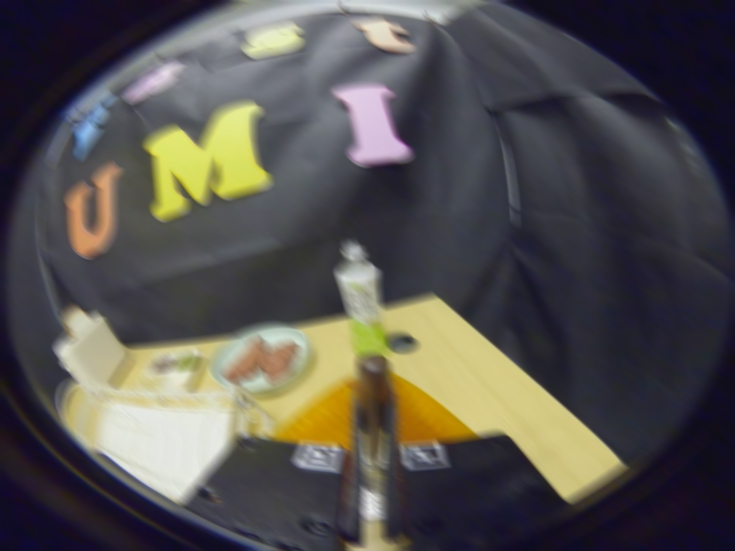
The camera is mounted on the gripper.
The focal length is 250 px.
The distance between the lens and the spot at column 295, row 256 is 61 centimetres.
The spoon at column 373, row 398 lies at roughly 10 centimetres from the camera.
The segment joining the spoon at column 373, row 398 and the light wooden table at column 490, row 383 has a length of 28 centimetres.
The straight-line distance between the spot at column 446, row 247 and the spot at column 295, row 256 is 42 centimetres.
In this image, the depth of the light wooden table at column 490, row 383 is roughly 29 centimetres.
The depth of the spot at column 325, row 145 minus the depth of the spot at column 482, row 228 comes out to -15 centimetres.
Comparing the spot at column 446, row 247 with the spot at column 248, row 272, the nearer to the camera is the spot at column 248, row 272.
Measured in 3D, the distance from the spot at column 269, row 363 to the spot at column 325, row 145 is 58 centimetres.
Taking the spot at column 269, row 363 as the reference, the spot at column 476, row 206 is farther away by 28 centimetres.
